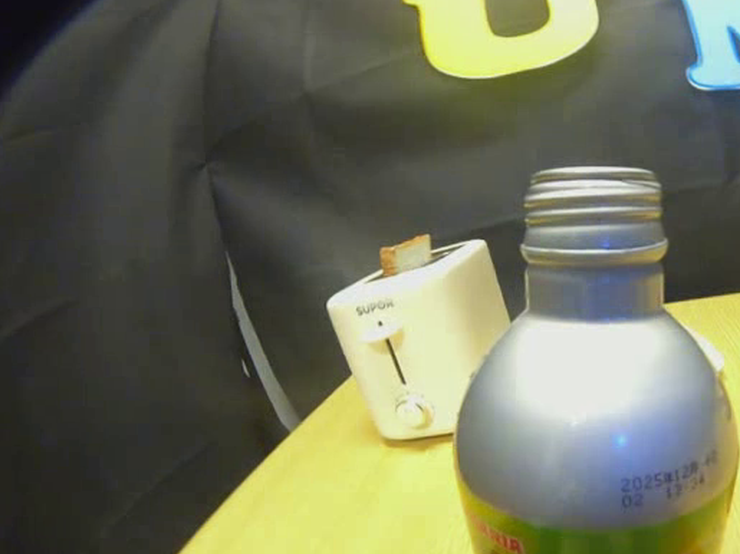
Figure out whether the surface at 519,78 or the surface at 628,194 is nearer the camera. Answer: surface at 628,194
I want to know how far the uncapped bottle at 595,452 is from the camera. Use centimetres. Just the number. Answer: 6.5
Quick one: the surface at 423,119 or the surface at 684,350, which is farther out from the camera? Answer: surface at 423,119
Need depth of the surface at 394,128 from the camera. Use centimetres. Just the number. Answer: 69.5
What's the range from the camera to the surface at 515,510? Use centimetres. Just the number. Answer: 7.2
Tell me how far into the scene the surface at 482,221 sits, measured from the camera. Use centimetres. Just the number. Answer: 65.6
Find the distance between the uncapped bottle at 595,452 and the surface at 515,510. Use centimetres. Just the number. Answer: 2.1
